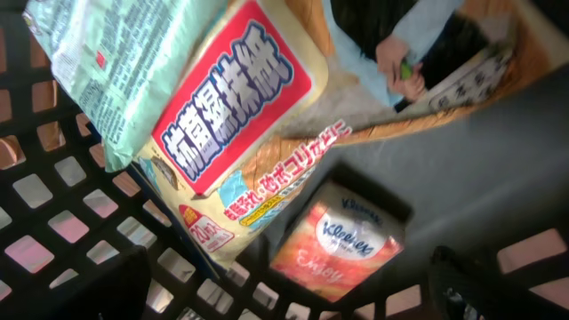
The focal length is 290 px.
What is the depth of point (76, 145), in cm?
19.5
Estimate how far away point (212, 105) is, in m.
0.121
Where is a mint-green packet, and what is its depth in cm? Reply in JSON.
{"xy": [124, 66], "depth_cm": 10.7}
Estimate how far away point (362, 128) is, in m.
0.093
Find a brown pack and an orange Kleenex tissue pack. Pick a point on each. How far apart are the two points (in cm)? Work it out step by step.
Brown pack: pixel (481, 61), depth ≈ 8.4 cm
Orange Kleenex tissue pack: pixel (342, 240), depth ≈ 15.6 cm
Offset in the image plane ≈ 7.7 cm
Depth offset = 15.6 − 8.4 = 7.2 cm
Straight-line distance = √(offset in the image plane² + depth offset²) = √(7.7² + 7.2²) = 10.5 cm
